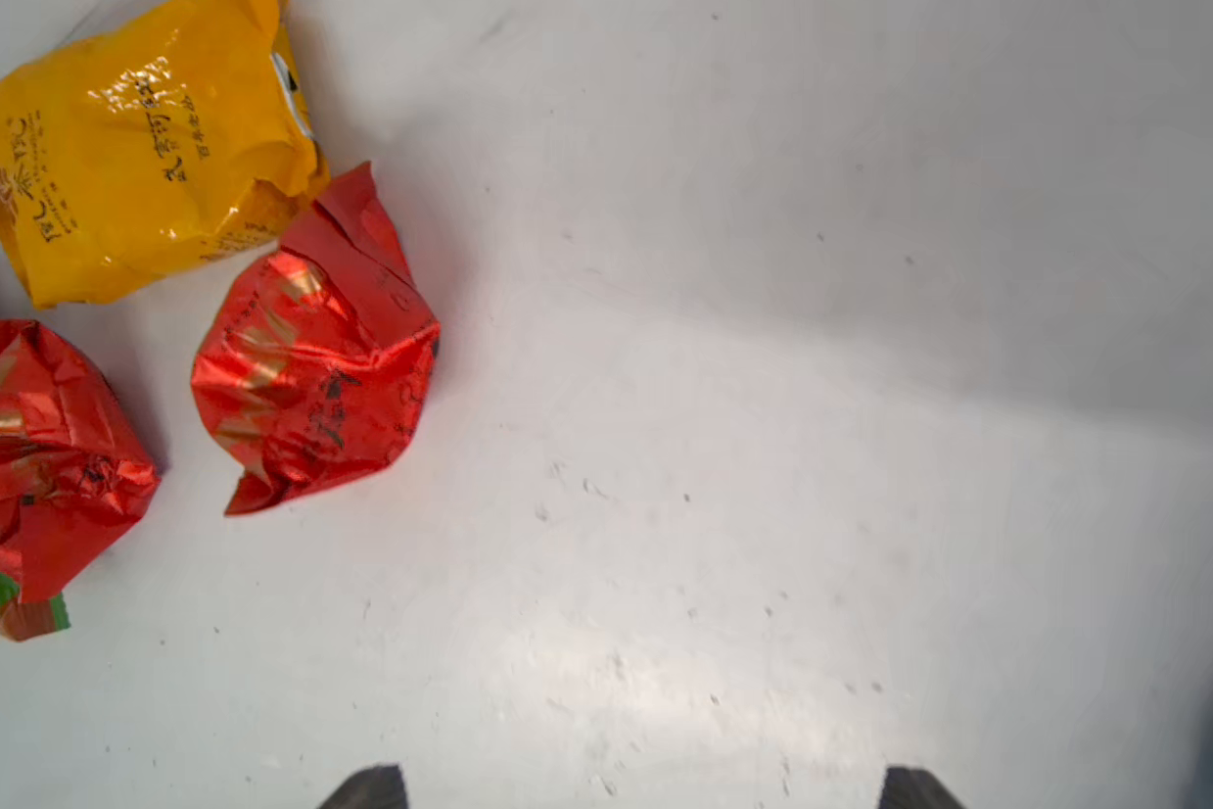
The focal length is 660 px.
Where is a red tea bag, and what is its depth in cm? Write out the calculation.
Pixel: (311, 367)
Opposite edges: (192, 375), (423, 301)
Size in the image = sqrt((423 - 192)^2 + (375 - 301)^2) = 243 px
True size ≈ 5.7 cm
Distance from the camera = focal length * true size / size in the image = 660 * 5.7 / 243 = 15.5 cm
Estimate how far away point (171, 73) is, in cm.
16.6
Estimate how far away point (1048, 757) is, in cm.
15.7
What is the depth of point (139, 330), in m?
0.215
